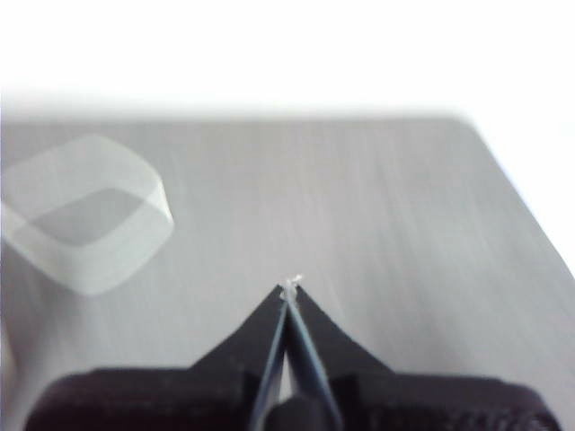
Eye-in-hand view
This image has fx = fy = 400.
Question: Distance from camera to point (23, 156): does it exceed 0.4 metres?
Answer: Yes

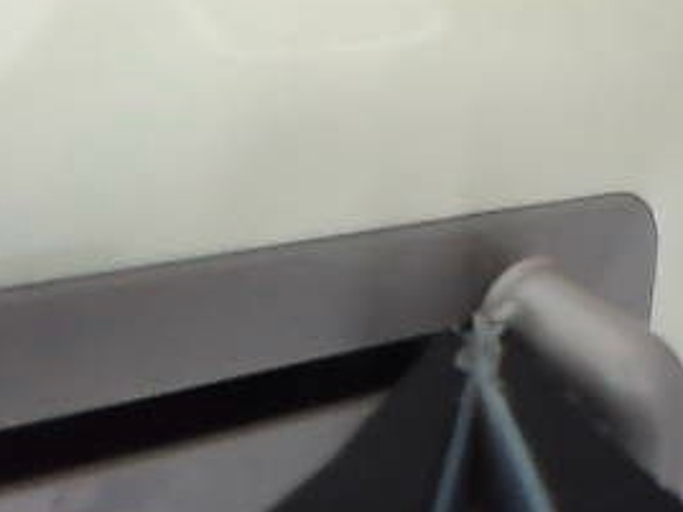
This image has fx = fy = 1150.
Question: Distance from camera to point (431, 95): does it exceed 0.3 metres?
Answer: No

